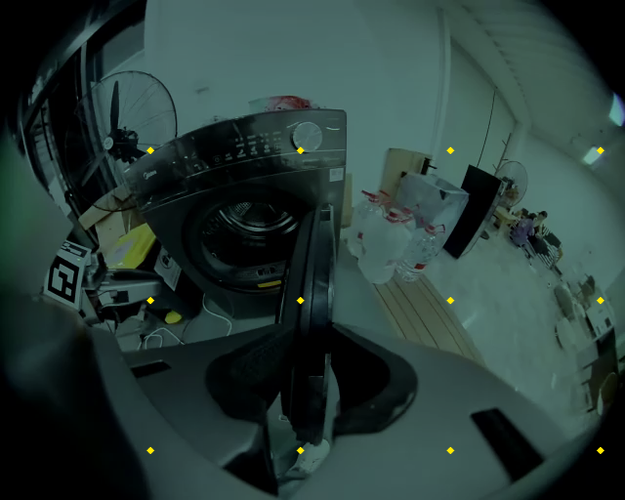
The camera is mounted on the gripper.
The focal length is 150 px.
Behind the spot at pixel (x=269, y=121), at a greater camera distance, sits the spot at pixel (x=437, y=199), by 66.5cm.
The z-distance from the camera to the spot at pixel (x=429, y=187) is 96.0cm.
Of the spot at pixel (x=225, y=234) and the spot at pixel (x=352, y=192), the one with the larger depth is the spot at pixel (x=352, y=192).
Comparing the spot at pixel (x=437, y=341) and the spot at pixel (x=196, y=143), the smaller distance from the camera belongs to the spot at pixel (x=196, y=143).
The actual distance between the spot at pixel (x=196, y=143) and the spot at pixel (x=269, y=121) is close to 15.7cm.
